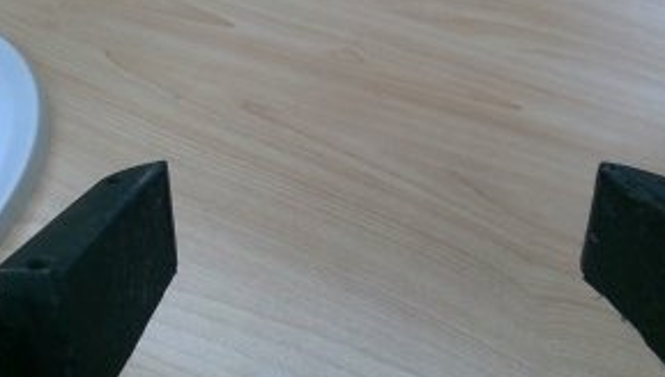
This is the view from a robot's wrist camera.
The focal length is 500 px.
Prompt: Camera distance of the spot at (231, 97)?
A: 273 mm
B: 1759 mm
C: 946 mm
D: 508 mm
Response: A

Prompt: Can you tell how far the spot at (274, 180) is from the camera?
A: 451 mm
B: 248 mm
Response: B

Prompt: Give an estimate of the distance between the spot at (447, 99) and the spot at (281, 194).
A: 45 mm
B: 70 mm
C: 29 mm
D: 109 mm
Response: D

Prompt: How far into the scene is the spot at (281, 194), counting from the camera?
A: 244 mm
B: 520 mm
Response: A

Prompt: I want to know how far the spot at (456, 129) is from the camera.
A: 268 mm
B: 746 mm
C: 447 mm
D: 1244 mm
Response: A

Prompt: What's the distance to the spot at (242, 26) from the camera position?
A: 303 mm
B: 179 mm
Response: A

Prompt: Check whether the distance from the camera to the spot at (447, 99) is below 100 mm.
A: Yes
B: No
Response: B

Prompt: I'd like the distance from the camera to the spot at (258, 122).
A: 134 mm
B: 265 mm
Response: B

